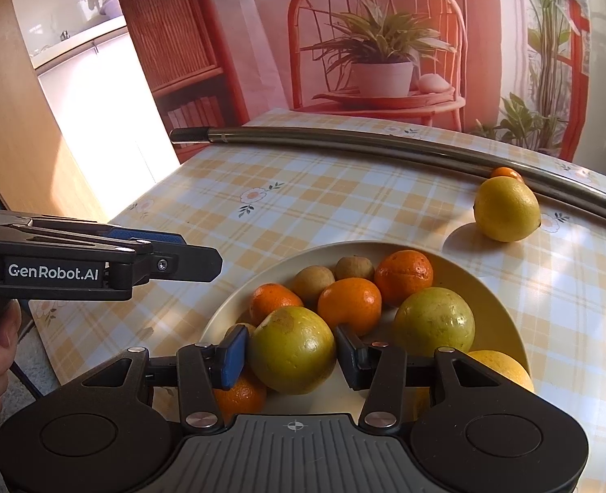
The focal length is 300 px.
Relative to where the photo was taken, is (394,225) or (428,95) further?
(428,95)

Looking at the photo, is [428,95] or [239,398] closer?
[239,398]

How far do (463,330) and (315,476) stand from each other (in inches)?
4.97

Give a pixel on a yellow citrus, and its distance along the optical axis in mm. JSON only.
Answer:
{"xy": [507, 209], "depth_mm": 197}

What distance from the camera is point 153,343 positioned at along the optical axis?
0.699 ft

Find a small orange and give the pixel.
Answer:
(506,173)

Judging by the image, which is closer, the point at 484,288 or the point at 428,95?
the point at 484,288

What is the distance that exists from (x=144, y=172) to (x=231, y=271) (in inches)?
42.67

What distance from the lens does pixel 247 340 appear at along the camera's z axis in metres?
0.128

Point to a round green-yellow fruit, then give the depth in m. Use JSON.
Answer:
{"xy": [294, 347], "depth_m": 0.117}

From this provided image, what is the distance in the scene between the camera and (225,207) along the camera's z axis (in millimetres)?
337

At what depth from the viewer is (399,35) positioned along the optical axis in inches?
20.23

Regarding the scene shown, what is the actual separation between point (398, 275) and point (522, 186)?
14.1 cm

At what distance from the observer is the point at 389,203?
292 millimetres

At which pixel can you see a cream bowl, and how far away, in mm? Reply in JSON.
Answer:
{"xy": [233, 304], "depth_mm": 198}

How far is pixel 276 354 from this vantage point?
0.116 meters

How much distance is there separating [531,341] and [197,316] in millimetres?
254

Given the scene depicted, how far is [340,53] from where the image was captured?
0.555 m

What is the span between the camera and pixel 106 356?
0.208m

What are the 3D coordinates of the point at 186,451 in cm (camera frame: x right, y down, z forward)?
(-2.2, 3.8, 4.4)

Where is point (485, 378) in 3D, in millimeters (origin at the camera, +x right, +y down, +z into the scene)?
(51, 36, 67)
